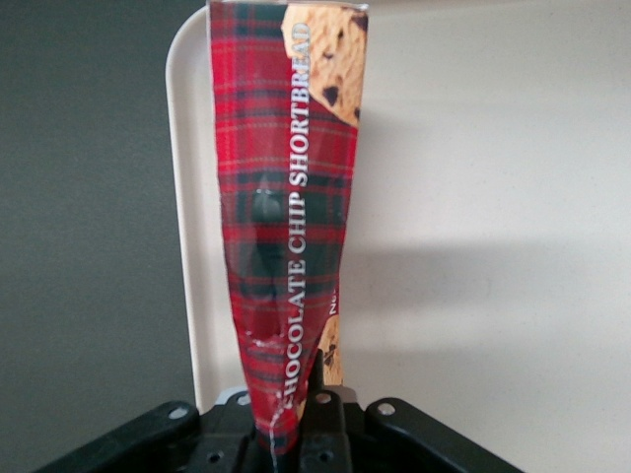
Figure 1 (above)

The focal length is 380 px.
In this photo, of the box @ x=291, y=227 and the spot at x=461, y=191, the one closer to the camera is the box @ x=291, y=227.
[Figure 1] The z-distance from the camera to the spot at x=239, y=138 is 7.5 cm.
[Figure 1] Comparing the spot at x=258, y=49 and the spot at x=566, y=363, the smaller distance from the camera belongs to the spot at x=258, y=49.
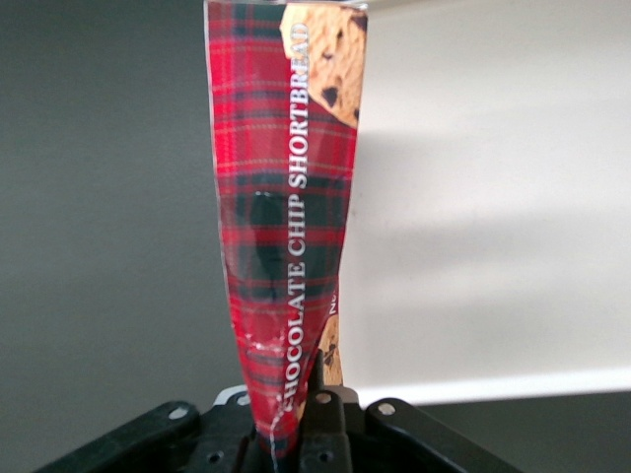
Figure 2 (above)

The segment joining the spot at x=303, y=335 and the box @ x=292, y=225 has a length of 2.5 cm.
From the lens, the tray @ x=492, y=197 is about 25.1 cm away.
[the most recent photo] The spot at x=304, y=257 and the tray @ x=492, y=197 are 20.6 cm apart.
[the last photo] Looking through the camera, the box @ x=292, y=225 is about 8.3 cm away.
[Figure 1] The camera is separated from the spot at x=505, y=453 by 19.5 cm.
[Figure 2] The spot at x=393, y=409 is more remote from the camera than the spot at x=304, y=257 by 2.2 cm.
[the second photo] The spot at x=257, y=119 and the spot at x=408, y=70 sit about 20.1 cm from each other.
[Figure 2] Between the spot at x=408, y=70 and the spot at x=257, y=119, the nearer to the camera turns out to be the spot at x=257, y=119.
